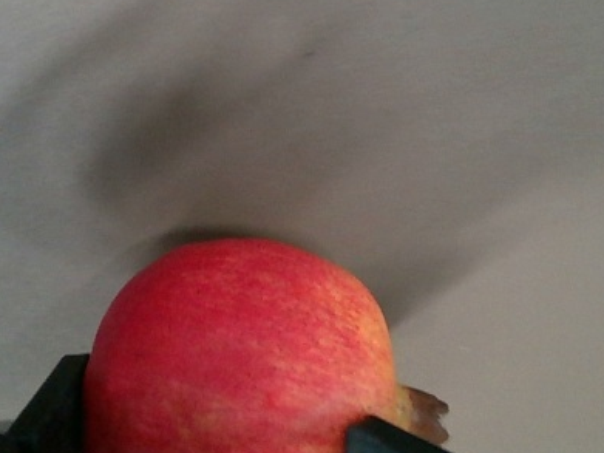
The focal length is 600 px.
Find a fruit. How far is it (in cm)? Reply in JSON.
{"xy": [243, 350], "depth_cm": 12.0}
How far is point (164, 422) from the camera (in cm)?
11.6
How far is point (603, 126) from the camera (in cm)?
16.7
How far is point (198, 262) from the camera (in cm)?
13.6
